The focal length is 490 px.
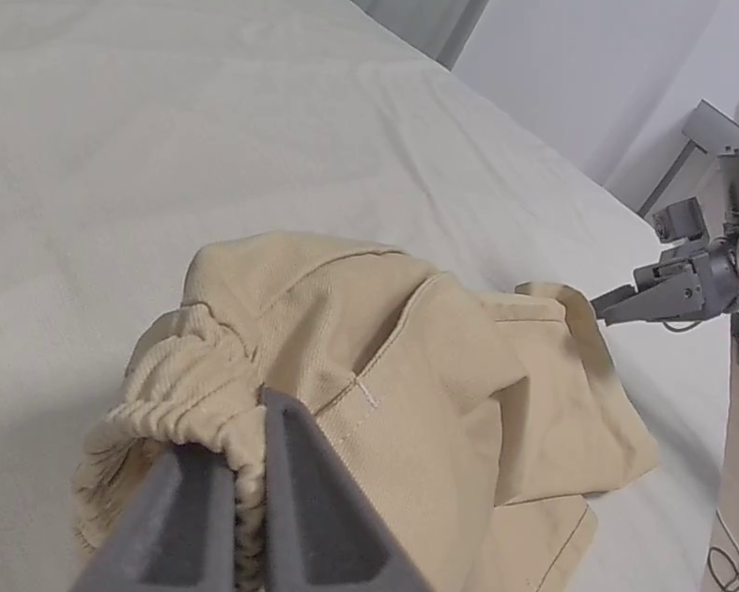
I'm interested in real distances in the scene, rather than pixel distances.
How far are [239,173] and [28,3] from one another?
14.83 inches

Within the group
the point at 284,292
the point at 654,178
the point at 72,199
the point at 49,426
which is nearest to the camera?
the point at 284,292

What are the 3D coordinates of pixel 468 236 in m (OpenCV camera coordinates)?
(0.111, -0.063, 0.555)

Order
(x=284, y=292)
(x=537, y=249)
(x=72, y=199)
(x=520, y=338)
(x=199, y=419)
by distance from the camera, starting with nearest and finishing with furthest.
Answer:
(x=199, y=419) → (x=284, y=292) → (x=72, y=199) → (x=520, y=338) → (x=537, y=249)

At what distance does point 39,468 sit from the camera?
190mm

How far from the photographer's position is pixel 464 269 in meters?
0.508

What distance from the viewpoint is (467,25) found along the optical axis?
77.21 inches

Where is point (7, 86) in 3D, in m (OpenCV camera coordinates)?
(-0.308, -0.166, 0.313)

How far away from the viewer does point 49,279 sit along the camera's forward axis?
24.6 centimetres

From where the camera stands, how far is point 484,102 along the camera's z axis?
3.813ft

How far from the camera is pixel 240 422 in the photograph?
0.263 ft

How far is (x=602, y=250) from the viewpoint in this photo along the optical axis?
763 millimetres

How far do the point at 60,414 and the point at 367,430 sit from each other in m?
0.177

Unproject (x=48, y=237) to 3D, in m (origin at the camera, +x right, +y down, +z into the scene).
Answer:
(-0.197, -0.027, 0.260)

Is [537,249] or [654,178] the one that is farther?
[654,178]

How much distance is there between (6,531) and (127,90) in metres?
0.403

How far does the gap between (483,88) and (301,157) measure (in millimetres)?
1890

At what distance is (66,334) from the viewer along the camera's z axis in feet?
0.772

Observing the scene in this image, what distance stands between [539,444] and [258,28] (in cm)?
76.7

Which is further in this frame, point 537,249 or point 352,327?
point 537,249

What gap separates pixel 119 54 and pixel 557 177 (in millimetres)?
830

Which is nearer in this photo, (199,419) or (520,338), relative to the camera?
(199,419)

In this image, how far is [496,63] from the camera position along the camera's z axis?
2.047m
